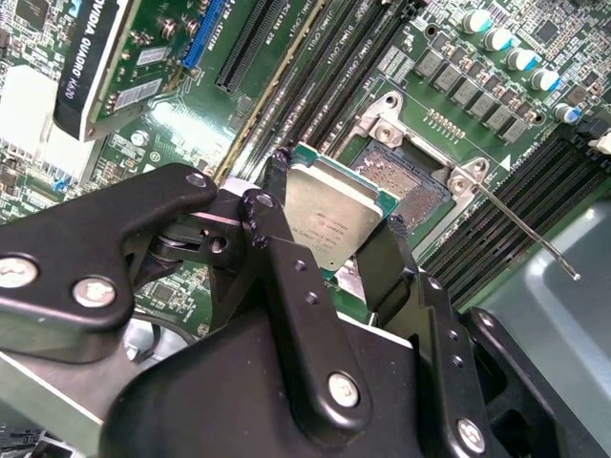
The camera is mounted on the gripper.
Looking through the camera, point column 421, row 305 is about 4 in away.
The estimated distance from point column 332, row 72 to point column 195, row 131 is 3 in.
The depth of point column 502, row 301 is 8 in.
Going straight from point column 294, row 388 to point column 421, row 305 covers 2 in.
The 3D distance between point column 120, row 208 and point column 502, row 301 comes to 8 in.
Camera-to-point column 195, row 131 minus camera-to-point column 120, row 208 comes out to 4 in.
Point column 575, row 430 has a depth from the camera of 3 in.
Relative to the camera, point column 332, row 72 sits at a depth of 7 in.
